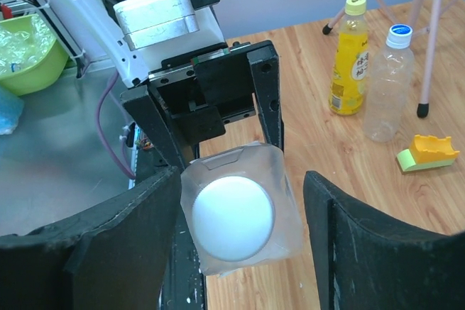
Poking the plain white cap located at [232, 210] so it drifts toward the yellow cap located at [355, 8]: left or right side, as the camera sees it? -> Left.
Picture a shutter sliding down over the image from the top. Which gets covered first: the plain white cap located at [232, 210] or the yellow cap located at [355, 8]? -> The yellow cap.
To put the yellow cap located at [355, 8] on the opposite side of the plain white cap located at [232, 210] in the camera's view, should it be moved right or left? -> Left.
